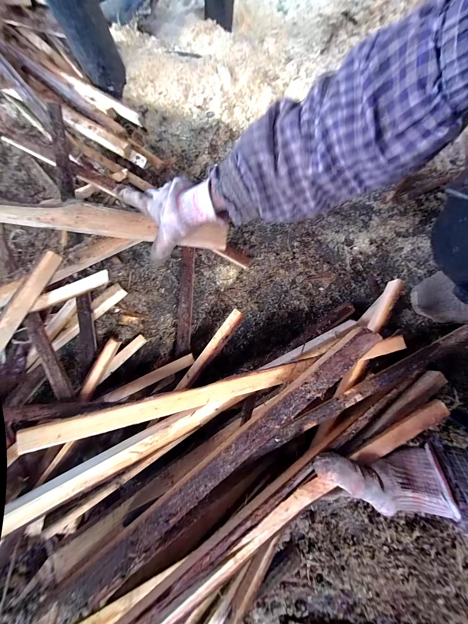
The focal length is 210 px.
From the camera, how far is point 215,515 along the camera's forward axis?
250mm

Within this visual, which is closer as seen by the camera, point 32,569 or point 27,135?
point 32,569

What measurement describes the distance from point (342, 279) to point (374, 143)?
236mm

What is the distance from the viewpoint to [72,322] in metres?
0.359

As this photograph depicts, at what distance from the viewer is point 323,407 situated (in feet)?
0.880

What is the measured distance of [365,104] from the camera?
0.543 feet

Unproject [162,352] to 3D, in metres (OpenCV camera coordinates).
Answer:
(-0.122, 0.069, 0.362)

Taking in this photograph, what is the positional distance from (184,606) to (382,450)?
262 millimetres

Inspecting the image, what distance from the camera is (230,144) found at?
0.442m

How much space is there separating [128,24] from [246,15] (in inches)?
11.43

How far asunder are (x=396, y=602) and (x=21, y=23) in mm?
1149

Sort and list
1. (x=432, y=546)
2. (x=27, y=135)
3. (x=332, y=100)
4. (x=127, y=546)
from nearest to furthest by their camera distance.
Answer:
(x=332, y=100) → (x=127, y=546) → (x=432, y=546) → (x=27, y=135)

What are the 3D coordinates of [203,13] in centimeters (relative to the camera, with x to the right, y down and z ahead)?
(-6.9, -67.1, 47.7)

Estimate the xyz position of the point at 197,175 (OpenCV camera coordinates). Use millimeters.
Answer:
(-73, -272, 422)

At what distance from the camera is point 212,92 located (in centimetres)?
44.3

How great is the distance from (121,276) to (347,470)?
438 millimetres

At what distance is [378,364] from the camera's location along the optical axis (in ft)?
1.014

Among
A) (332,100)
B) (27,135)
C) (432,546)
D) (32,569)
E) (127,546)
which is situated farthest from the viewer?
(27,135)

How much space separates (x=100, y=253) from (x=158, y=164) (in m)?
0.210

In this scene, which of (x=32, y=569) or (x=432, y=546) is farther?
(x=32, y=569)

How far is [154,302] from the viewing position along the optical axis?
1.281 ft

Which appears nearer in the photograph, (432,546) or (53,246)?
(432,546)

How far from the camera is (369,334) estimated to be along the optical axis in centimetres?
24.6
